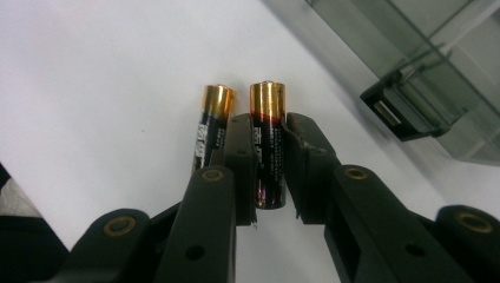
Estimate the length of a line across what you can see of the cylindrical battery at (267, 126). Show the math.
Physical size ≈ 4.6 cm
Edge pixels: (267, 81), (267, 208)
Size in the image = 208 - 81 = 127 px
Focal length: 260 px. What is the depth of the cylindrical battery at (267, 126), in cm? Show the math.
Depth = focal length · physical size / size in the image = 260 · 4.6 / 127 = 9.4 cm
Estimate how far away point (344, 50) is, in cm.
11.3
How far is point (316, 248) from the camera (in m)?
0.116
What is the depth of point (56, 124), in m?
0.127
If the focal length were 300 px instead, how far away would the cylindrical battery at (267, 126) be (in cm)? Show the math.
Depth = focal length · physical size / size in the image = 300 · 4.6 / 127 = 10.9 cm
